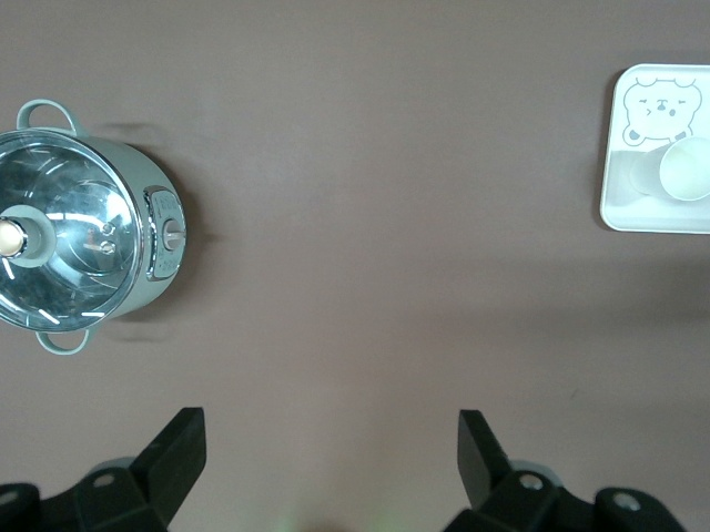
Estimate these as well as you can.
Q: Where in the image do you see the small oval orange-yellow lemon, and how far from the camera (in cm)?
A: I can't find the small oval orange-yellow lemon in this picture.
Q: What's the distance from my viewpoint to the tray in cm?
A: Somewhere near 59.6 cm.
